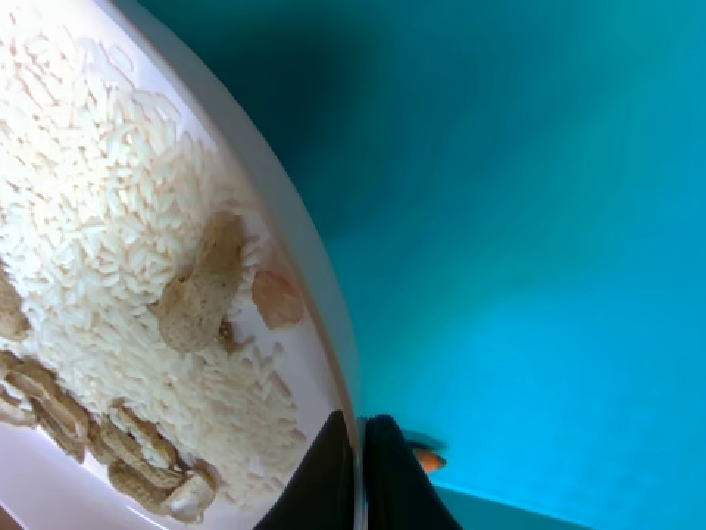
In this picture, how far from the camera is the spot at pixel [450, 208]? The depth is 18.8cm.
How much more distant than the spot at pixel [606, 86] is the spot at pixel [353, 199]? 4.0cm, approximately.
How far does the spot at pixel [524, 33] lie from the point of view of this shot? Estimated at 15.5cm.
